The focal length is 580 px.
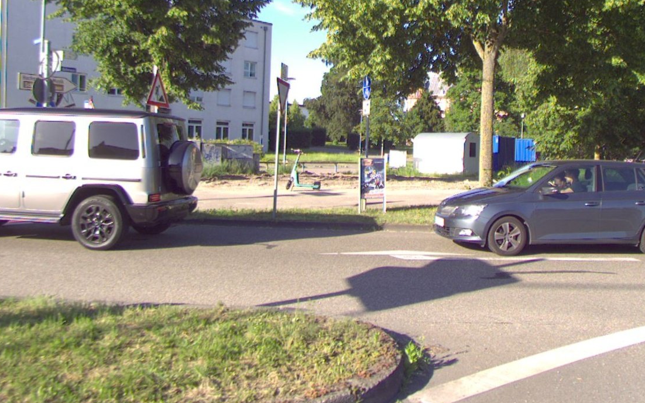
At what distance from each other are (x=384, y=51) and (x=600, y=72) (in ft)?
17.5

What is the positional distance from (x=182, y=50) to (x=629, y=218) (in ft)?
46.8

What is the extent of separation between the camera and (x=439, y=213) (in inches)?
372

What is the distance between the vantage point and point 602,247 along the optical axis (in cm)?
943

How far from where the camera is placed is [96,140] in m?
8.31

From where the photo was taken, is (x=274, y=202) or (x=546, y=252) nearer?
(x=546, y=252)

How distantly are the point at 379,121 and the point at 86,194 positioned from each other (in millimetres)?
41319

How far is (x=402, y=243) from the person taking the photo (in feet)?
30.7

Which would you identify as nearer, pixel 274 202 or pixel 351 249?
pixel 351 249

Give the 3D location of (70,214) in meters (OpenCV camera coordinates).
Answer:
(-3.53, 0.17, 8.33)

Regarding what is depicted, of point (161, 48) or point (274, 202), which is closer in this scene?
point (274, 202)

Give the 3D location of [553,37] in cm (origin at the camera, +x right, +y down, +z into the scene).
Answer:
(642, -436, 1557)

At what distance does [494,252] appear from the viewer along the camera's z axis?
8.59 metres

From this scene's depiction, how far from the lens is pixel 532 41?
48.0 ft

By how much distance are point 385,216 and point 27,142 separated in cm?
652

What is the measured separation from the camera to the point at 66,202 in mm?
8301

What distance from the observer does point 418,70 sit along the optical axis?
49.5 ft

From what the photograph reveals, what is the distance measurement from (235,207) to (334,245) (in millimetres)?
4824

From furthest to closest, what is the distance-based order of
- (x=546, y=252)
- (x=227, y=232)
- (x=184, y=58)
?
(x=184, y=58), (x=227, y=232), (x=546, y=252)

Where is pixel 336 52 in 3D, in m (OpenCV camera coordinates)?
(0.32, -3.19, 12.68)

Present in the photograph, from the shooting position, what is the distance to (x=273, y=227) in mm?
10855

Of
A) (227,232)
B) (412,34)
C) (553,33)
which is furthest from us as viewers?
(412,34)

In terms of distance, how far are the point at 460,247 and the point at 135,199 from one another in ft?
16.1
